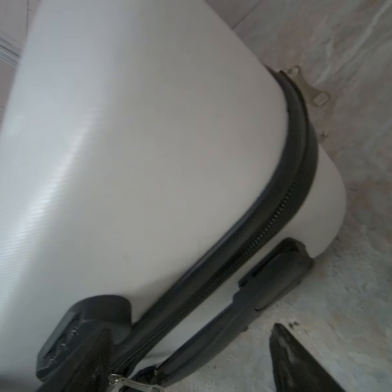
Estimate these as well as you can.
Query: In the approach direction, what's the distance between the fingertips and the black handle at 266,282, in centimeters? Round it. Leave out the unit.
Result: 4
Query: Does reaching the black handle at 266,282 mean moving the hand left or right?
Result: right
